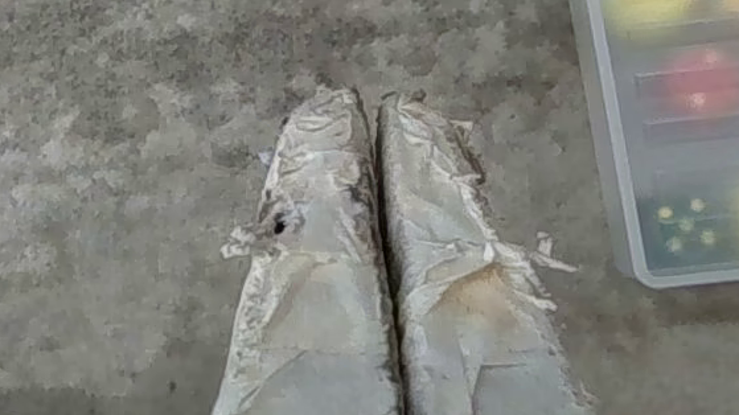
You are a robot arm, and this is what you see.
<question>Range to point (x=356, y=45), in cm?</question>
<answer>66.4 cm.</answer>
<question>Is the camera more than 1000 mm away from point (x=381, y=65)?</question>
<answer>No.</answer>
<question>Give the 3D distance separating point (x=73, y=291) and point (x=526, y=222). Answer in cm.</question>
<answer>34.1 cm.</answer>
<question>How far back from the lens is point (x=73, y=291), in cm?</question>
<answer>63.1 cm.</answer>
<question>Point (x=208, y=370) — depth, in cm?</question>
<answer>62.5 cm.</answer>
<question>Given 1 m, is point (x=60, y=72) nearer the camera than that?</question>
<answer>Yes.</answer>
